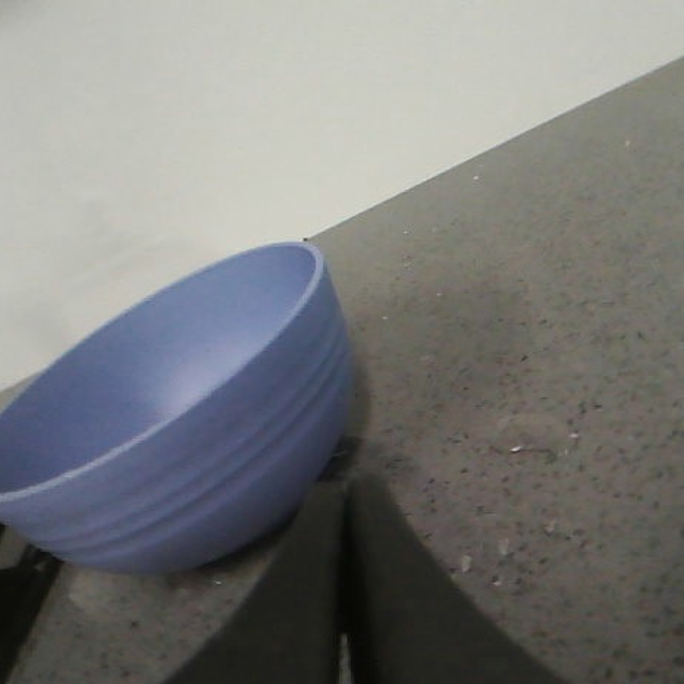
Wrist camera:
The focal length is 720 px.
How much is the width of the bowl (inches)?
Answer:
4.7 inches
